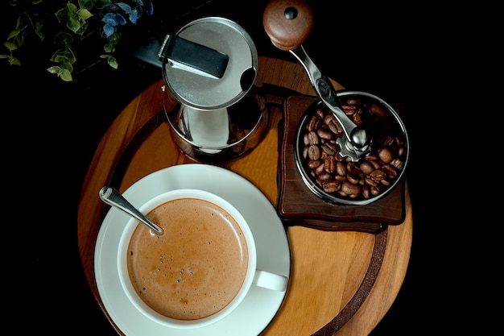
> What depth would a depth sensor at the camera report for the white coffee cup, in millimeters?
The depth of the white coffee cup is 633 mm.
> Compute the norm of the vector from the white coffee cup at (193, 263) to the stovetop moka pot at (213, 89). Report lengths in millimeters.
The direct distance between the white coffee cup at (193, 263) and the stovetop moka pot at (213, 89) works out to 140 mm.
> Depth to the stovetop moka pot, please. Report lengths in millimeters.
The distance from the camera to the stovetop moka pot is 587 mm.
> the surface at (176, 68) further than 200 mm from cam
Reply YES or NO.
YES
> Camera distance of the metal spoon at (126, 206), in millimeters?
The metal spoon at (126, 206) sits 610 mm from the camera.
